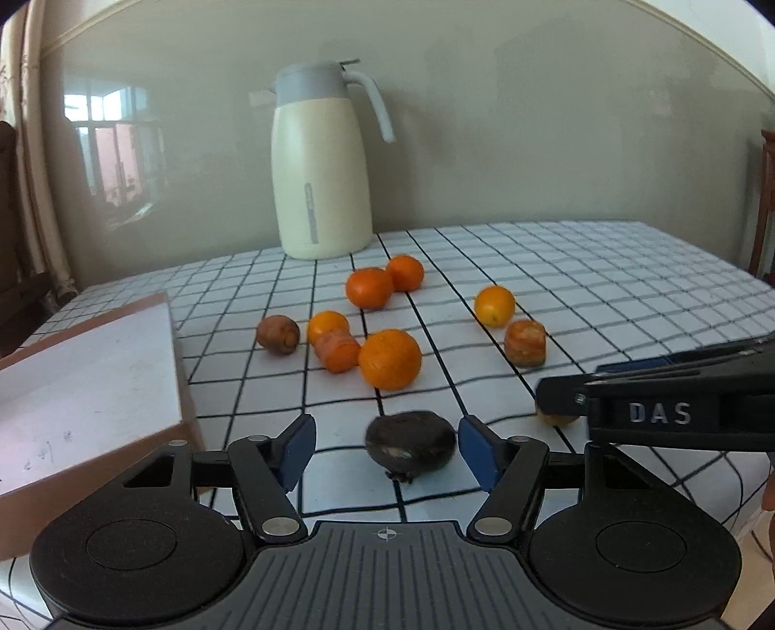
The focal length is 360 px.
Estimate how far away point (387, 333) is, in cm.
22.2
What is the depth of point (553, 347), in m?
0.254
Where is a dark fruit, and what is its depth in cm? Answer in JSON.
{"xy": [410, 448], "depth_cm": 15.2}
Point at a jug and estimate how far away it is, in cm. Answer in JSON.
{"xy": [322, 165], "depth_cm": 40.9}
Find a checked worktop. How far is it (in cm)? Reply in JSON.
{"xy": [606, 272], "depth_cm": 37.7}
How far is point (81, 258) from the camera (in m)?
0.515
